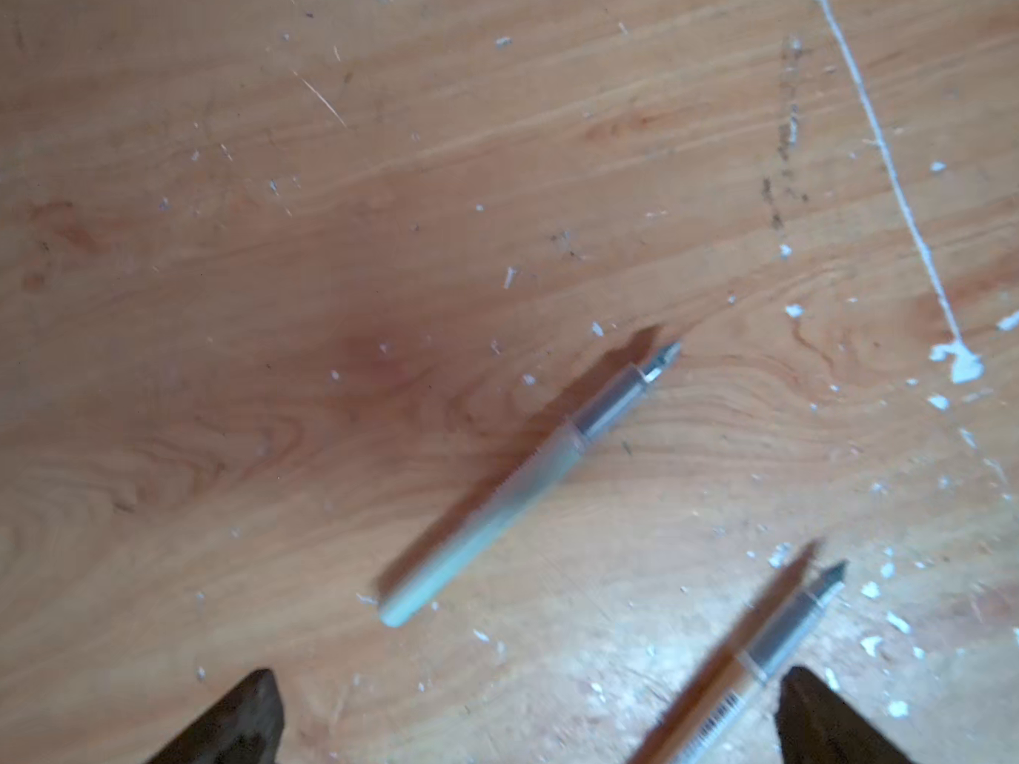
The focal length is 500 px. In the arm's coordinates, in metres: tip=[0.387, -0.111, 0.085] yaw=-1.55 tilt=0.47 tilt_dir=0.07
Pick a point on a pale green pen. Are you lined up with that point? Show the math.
Pale green pen: pixel (496, 505)
Spot straight below the gripper: (526, 571)
Gap right in the picture ≈ -0.010 m
Gap up in the picture ≈ 0.023 m
Picture right, in the arm's axes = (cos(yaw), sin(yaw)) = (cos(-1.55), sin(-1.55)) = (0.021, -1.000)
Picture up, in the arm's axes = (-sin(yaw), cos(yaw)) = (1.000, 0.021)
Move = gap right × picture right + gap up × picture up = -0.010 × (0.021, -1.000) + 0.023 × (1.000, 0.021) = (0.023, 0.010) m
New position = tip + move = (0.387, -0.111) + (0.023, 0.010) = (0.410, -0.101) m
Length of the move = √(0.023² + 0.010²) = 0.025 m
Lined up (within 0.02 m)? 0.025 ≥ 0.02, so no
